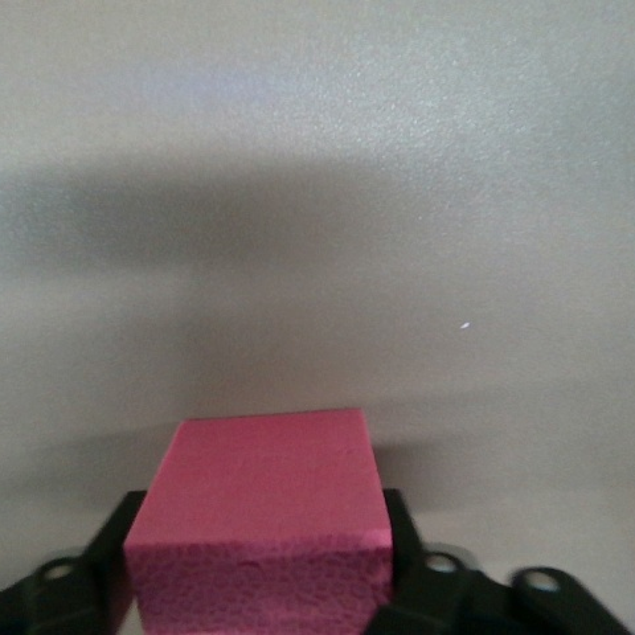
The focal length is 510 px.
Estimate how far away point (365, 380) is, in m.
0.16
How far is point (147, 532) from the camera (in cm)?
11.2
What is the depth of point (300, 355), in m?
0.16
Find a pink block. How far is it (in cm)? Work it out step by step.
Pixel: (261, 535)
Edges: (128, 538), (388, 519)
Apparent span = sqrt((388 - 128)**2 + (538 - 519)**2) = 261 px
Actual span ~ 5.7 cm
Depth = focal length * actual span / apparent span = 510 * 5.7 / 261 = 11.1 cm
